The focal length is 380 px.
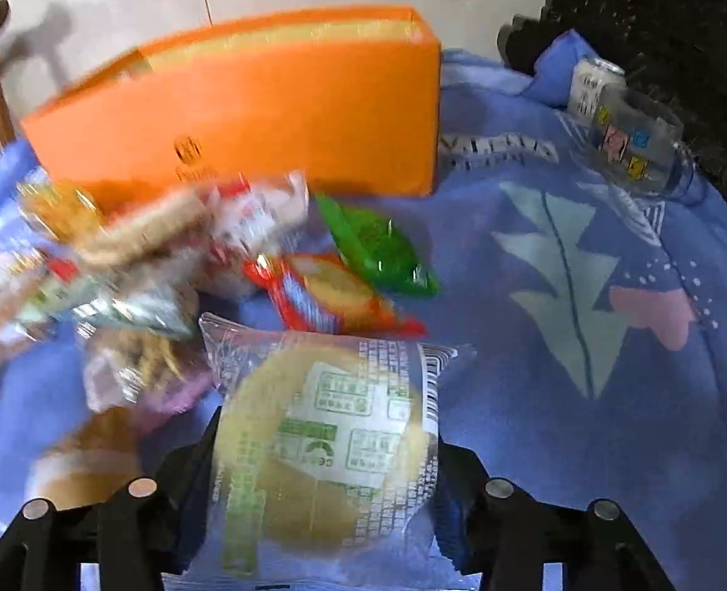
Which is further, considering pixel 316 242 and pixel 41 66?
pixel 41 66

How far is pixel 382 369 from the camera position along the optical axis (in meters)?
0.104

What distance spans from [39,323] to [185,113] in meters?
0.168

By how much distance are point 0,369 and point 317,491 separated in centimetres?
26.2

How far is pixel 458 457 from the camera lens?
0.089m

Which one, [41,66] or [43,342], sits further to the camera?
[41,66]

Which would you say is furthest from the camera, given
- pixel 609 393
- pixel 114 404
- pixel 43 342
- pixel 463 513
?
pixel 43 342

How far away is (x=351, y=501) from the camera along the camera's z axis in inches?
3.26

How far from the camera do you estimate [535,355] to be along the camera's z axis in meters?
0.176

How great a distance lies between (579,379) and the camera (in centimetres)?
16.7

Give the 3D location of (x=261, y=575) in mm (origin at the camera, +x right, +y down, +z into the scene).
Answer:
(-23, 68, 73)

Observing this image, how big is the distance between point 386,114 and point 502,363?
0.522 feet

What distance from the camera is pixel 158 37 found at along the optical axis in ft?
1.340

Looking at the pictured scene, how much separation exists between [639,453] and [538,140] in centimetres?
28.6

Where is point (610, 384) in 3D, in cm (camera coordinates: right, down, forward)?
(12.9, 4.3, 16.4)

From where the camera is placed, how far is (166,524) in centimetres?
6.1

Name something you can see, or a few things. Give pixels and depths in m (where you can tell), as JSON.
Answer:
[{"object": "small can", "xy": [591, 82], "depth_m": 0.303}, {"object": "clear wrapper", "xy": [321, 440]}, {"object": "blue patterned cloth", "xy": [601, 453], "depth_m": 0.142}, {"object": "clear glass", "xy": [632, 142]}]

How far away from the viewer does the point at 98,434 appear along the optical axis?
125 millimetres
